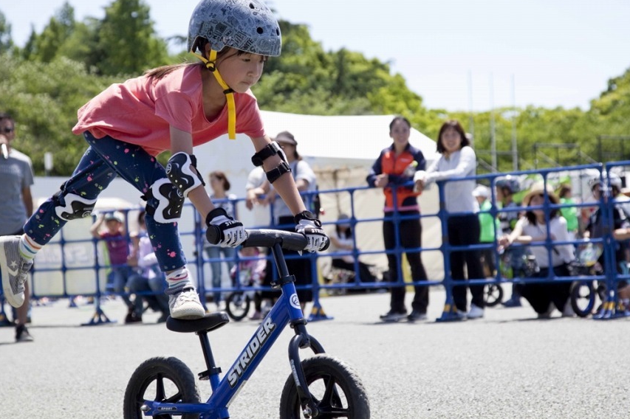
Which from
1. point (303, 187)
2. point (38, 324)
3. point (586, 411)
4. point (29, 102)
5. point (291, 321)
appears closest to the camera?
point (291, 321)

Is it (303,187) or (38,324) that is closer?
(303,187)

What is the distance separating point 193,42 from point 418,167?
6500 millimetres

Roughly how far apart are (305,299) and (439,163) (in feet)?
7.18

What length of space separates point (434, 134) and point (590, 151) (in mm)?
14806

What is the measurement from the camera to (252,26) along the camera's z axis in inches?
142

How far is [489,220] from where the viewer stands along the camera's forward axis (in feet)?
49.4

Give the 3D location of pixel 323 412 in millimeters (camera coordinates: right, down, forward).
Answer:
(29, 731, 3324)

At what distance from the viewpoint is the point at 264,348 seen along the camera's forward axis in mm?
3530

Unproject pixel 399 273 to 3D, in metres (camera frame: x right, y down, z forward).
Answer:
(0.91, 0.69, 10.02)

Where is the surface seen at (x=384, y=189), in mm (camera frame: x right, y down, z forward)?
(776, -219, 10370)

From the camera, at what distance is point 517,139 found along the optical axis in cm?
7957

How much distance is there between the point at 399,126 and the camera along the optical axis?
9.97 m

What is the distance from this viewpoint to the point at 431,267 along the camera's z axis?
17.8 m

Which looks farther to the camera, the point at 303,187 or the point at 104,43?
the point at 104,43

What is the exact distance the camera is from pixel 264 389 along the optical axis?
17.7 ft

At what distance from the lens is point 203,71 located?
3774 mm

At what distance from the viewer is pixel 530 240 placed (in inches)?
412

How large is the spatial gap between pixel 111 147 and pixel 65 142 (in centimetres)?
4783

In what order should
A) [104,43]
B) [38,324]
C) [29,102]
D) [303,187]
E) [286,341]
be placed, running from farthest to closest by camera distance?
[104,43] → [29,102] → [38,324] → [303,187] → [286,341]

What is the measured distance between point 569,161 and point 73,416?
2607 inches

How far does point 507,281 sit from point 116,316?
654 cm

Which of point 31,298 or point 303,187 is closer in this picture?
point 303,187
